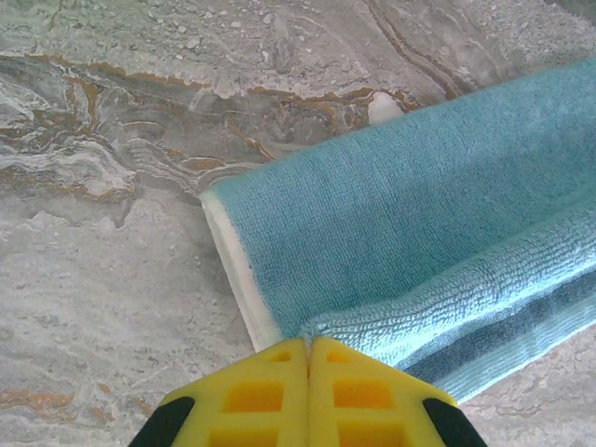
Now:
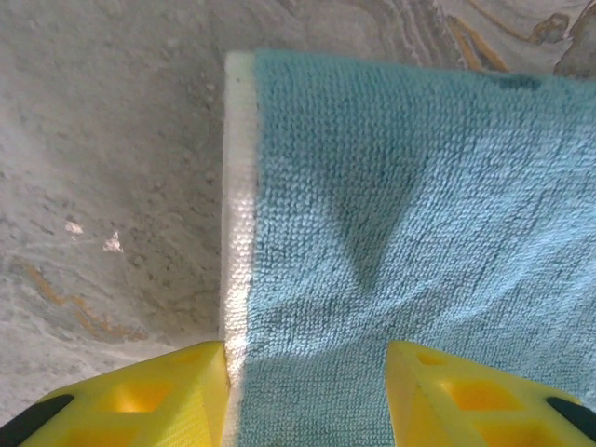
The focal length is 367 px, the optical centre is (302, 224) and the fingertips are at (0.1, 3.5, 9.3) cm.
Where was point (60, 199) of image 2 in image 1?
[142, 349]
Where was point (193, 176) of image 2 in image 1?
[205, 305]
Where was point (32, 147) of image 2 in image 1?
[123, 326]
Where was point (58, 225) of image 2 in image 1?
[145, 365]
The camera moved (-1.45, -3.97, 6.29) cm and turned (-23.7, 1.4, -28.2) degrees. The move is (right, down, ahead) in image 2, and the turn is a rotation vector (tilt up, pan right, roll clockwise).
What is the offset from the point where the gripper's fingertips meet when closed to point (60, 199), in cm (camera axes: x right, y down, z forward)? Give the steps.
Same point in image 1: (142, 349)
Lens distortion: small
Without the rotation = (142, 349) rotated by (23.7, -1.4, 28.2) degrees = (129, 107)
Shift in y = 107 - 199 = -92 px
Pixels from centre = 107 - 224 = -117 px
Depth = (focal length * move down - pixels from centre * move ahead) / shift = (367 * (-3.97) - (-117) * 6.29) / (-92) = (-1456.99 - (-735.93)) / (-92) = -721.06 / (-92) = 7.8 cm
Right of the camera = (x - centre x) * depth / focal length = (60 - 302) * 7.8 / 367 = -5.1 cm
Down from the camera = (y - centre y) * depth / focal length = (199 - 224) * 7.8 / 367 = -0.5 cm
Offset = (right, down, depth) - fingertips = (-5.1, -0.5, 7.8) - (0.1, 3.5, 9.3) = (-5.2, -4.0, -1.5) cm
Is that point where the fingertips would close? no
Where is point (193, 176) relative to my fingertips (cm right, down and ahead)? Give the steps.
Same point in image 1: (205, 305)
Lens distortion: small
Without the rotation = (205, 305) rotated by (23.7, -1.4, 28.2) degrees = (203, 97)
Shift in y = 97 - 176 = -79 px
Pixels from centre = 97 - 224 = -127 px
Depth = (focal length * move down - pixels from centre * move ahead) / shift = (367 * (-3.97) - (-127) * 6.29) / (-79) = (-1456.99 - (-798.83)) / (-79) = -658.16 / (-79) = 8.3 cm
Right of the camera = (x - centre x) * depth / focal length = (193 - 302) * 8.3 / 367 = -2.5 cm
Down from the camera = (y - centre y) * depth / focal length = (176 - 224) * 8.3 / 367 = -1.1 cm
Offset = (right, down, depth) - fingertips = (-2.5, -1.1, 8.3) - (0.1, 3.5, 9.3) = (-2.6, -4.6, -1.0) cm
Is that point where the fingertips would close? no
